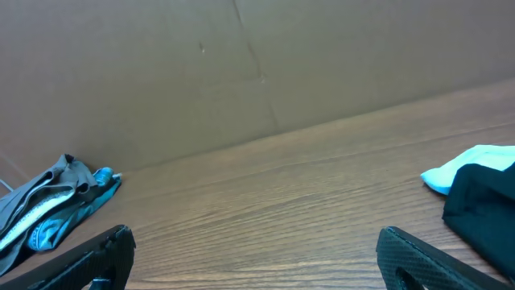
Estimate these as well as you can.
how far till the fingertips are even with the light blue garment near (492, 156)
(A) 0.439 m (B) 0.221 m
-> (B)
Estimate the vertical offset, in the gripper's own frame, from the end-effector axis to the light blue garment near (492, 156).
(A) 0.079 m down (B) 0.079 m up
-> (A)
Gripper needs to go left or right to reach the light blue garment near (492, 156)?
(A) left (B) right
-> (B)
